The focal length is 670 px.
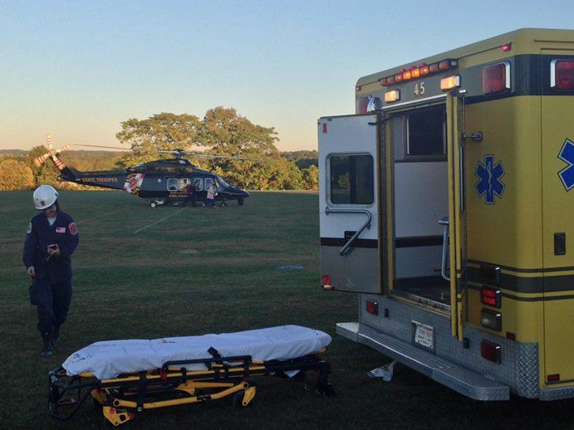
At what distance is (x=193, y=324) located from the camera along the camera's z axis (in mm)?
8771

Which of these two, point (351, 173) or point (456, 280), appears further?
point (351, 173)

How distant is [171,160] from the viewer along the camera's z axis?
127 ft

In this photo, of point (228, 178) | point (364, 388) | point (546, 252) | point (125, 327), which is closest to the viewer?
point (546, 252)

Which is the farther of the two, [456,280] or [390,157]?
[390,157]

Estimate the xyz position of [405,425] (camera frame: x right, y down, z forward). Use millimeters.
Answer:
(916, 1624, 5276)

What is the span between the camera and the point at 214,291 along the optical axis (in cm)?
1141

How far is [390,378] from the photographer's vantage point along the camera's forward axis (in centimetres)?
636

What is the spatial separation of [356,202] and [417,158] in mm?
810

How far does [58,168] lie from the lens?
4144 centimetres

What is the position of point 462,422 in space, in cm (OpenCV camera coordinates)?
(137, 162, 534)

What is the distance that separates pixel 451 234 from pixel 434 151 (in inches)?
72.0

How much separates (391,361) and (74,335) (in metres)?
3.85

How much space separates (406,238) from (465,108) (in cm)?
175

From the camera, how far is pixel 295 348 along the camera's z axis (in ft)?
19.0

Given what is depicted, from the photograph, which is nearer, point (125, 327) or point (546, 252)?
point (546, 252)

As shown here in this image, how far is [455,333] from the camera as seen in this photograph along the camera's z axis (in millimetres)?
5125

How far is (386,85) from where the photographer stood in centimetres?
635

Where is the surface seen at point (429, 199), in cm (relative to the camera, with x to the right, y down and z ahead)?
(138, -15, 659)

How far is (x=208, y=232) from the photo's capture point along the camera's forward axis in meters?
24.2

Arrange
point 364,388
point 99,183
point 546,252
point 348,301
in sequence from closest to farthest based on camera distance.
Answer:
1. point 546,252
2. point 364,388
3. point 348,301
4. point 99,183

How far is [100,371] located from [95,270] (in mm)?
10100

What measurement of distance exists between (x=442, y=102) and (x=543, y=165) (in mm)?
1048
